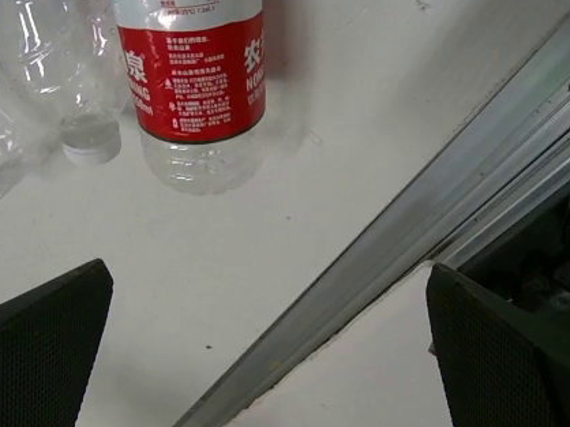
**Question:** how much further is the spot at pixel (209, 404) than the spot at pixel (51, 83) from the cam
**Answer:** About 32.9cm.

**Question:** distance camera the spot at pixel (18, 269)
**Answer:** About 51.3cm.

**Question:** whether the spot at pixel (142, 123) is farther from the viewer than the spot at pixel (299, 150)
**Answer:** Nope.

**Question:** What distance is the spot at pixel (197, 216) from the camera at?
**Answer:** About 37.3cm.

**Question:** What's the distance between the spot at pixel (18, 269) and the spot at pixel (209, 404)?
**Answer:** About 24.2cm.

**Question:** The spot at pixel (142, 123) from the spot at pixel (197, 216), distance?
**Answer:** About 13.2cm.

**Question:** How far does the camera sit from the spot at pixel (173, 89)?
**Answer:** About 22.3cm.

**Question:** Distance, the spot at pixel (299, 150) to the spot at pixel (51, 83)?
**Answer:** About 13.3cm.

